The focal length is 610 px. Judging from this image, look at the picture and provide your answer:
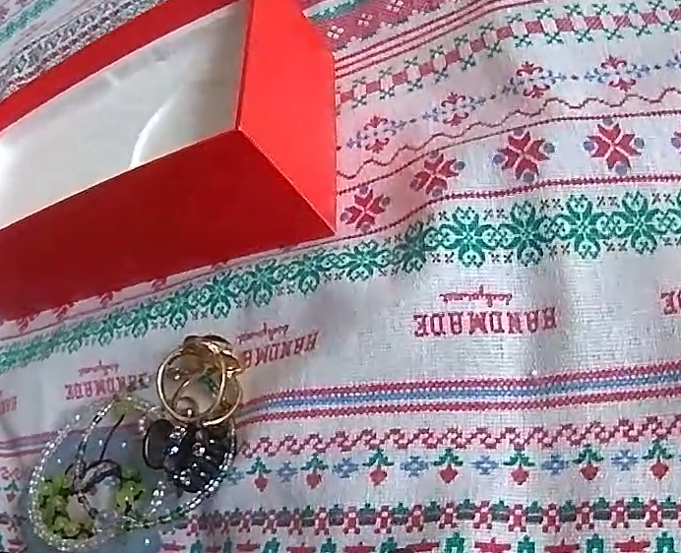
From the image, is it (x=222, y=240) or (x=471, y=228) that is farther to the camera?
(x=222, y=240)

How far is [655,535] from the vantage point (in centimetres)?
12.2

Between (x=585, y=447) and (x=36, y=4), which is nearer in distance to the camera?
(x=585, y=447)

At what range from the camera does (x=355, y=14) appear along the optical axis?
249 millimetres

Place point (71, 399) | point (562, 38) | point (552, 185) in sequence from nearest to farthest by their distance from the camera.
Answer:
point (552, 185) < point (562, 38) < point (71, 399)

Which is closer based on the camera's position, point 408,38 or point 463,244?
point 463,244

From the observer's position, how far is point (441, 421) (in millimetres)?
160

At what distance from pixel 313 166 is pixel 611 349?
107 mm

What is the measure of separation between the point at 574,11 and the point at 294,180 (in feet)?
0.403

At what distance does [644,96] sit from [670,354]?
0.268 feet

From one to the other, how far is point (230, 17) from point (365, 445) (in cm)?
16.3

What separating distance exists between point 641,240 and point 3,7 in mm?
499

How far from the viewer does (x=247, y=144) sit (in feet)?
0.535

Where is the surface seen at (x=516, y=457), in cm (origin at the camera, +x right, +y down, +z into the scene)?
(4.7, 4.4, 14.7)

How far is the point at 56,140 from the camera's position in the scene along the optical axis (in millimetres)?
248

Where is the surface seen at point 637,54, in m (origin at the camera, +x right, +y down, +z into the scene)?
(0.103, -0.078, 0.180)

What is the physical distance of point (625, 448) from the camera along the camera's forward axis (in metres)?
0.138

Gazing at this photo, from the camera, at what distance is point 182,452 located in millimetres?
178

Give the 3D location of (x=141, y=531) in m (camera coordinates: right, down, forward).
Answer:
(-0.065, 0.084, 0.181)

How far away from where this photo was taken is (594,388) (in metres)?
0.147

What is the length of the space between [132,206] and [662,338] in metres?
0.162

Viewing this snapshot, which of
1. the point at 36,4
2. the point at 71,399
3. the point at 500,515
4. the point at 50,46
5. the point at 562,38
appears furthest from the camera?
the point at 36,4

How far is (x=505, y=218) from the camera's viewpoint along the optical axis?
0.572 feet
